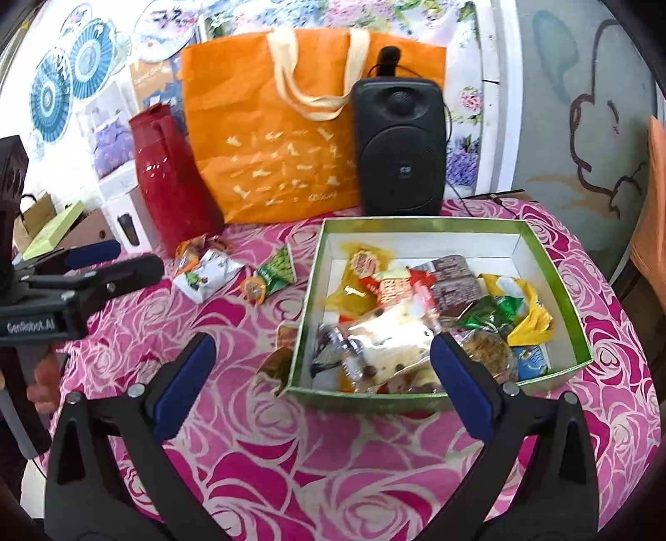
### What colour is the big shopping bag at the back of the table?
The bag is orange.

### camera distance: the surface at x=264, y=433 less than the surface at x=180, y=110? Answer yes or no.
Yes

### What distance separates the box at x=310, y=301 from the camera (cm)?
23.1

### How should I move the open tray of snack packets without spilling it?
Keep it level and support it from underneath or by opposite sides so the loose packets stay inside.

### Report the depth value at the surface at x=451, y=432. In cm, please.
16.8

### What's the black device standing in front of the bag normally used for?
It looks like a portable speaker, so it's for playing sound.

